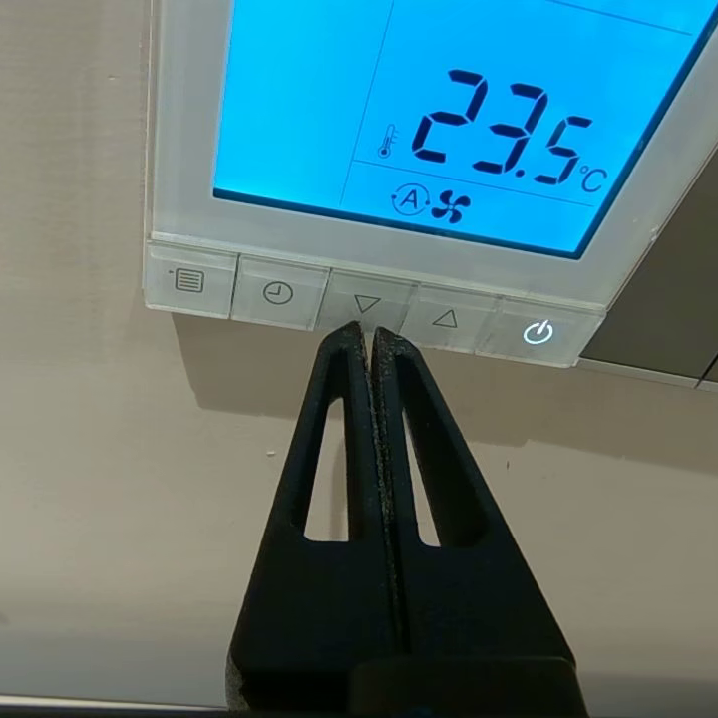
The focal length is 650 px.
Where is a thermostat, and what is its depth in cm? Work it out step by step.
Location: (431, 156)
Endpoints: (151, 182), (690, 182)
Size in pixels = 690 - 151 = 539 px
Actual size ≈ 8.6 cm
Depth = focal length · actual size / size in pixels = 650 · 8.6 / 539 = 10.4 cm
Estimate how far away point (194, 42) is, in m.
0.088
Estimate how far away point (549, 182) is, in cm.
10.4
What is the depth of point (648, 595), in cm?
23.3
